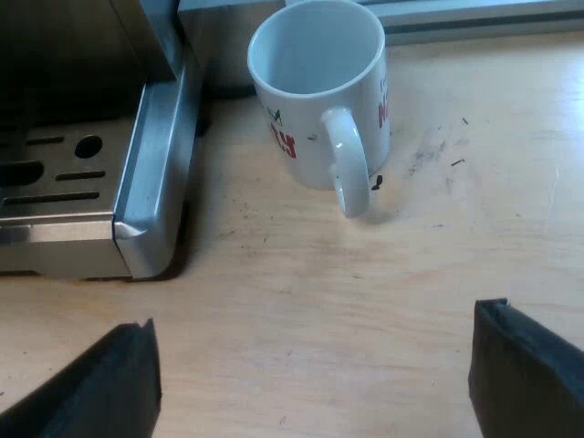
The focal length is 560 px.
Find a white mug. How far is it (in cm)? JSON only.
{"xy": [315, 55], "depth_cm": 37.3}
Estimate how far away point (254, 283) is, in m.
0.36
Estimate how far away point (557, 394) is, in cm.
8.0
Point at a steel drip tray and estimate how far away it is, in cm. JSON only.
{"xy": [92, 191], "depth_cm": 35.2}
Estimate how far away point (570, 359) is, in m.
0.08
